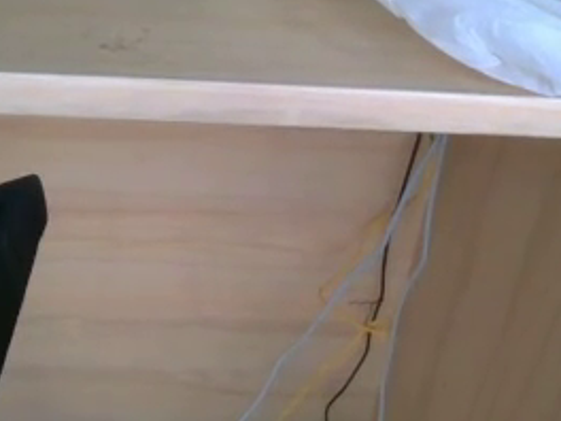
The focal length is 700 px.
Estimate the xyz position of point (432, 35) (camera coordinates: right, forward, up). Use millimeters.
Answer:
(59, 278, 69)

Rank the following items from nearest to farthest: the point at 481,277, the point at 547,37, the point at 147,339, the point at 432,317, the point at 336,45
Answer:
the point at 547,37 → the point at 336,45 → the point at 481,277 → the point at 432,317 → the point at 147,339

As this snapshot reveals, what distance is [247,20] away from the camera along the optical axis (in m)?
0.327

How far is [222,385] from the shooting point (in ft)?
3.369

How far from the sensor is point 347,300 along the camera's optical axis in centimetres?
91.2

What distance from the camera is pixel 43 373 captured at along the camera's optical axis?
0.999m

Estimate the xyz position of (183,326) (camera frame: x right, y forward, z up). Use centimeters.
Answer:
(-13.8, 94.7, -16.2)

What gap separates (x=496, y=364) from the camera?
648 mm

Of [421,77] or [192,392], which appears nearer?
[421,77]

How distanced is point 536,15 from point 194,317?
742 mm

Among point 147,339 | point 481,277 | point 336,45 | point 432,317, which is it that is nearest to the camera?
point 336,45

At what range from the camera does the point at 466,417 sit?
71.2 centimetres

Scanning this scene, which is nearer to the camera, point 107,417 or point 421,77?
point 421,77

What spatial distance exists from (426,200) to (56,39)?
0.561 meters

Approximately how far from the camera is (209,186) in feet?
2.663

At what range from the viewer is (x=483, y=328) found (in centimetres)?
67.5

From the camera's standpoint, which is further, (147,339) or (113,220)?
(147,339)

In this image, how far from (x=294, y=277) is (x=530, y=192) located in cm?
38.5

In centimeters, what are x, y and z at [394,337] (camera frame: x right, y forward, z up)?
(15.1, 94.3, -17.4)

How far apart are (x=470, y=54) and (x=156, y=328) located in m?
0.753

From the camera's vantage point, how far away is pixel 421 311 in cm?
84.7

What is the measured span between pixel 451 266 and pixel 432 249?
57 millimetres

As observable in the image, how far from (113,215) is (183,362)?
0.901 ft
